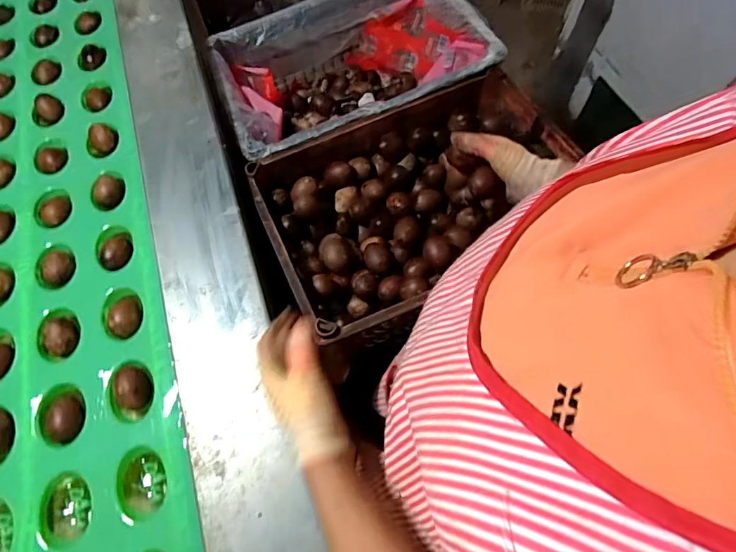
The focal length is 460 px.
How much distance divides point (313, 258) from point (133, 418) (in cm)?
30.5

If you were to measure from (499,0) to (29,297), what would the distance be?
6.842 ft

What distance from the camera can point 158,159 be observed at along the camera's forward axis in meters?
0.629

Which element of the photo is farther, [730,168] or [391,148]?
[391,148]

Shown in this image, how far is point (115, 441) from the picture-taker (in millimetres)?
494

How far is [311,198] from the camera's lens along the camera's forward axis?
650 mm

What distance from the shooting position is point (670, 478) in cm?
15.4

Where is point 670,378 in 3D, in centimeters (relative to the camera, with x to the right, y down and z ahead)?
(10.8, 3.6, 17.5)

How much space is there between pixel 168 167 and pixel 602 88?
133.9 centimetres

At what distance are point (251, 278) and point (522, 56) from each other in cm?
204.6

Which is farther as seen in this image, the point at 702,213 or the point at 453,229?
the point at 453,229

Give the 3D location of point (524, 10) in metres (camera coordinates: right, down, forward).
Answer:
(0.669, -1.154, 2.017)

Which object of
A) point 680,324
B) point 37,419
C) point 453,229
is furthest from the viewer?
point 453,229

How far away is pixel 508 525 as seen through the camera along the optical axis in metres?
0.174

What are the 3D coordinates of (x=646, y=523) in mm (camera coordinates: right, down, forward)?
(85, 76, 151)

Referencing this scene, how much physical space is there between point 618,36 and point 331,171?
0.899 metres

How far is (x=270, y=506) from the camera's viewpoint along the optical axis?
1.452 ft

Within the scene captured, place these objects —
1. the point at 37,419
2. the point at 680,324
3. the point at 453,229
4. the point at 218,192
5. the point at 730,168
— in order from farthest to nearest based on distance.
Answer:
the point at 453,229 → the point at 218,192 → the point at 37,419 → the point at 730,168 → the point at 680,324

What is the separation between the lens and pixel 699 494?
0.146 meters

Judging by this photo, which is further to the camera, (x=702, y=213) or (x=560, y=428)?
(x=702, y=213)

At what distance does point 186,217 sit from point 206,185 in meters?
0.053

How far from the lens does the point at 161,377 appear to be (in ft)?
1.707

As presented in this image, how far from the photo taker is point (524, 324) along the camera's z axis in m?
0.236
